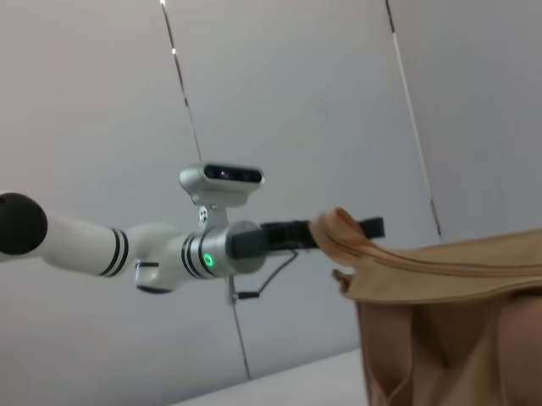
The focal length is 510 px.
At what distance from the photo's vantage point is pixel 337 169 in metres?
0.91

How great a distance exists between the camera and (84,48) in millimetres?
817

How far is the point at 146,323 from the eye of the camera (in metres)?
0.83

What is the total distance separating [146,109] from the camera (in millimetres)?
834

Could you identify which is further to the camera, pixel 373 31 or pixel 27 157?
pixel 373 31

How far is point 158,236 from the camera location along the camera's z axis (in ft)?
1.89

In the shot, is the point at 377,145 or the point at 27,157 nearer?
the point at 27,157

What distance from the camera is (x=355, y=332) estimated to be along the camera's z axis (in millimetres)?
905

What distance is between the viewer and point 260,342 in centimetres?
86.8

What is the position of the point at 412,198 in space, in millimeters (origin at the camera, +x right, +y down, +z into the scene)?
(246, -11, 934)

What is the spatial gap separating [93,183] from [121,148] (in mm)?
71

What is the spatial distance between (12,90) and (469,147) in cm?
71.0

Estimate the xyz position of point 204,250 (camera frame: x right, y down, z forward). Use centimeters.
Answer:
(-7.6, 4.9, 53.8)

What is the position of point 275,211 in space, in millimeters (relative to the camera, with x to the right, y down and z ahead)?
(-2, 12, 877)

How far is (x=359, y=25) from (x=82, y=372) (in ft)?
2.45

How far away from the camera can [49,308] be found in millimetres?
804

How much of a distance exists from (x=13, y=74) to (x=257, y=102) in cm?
37.9

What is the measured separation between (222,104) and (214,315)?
354 millimetres

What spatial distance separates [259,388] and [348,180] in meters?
0.38

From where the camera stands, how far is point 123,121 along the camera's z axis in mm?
825
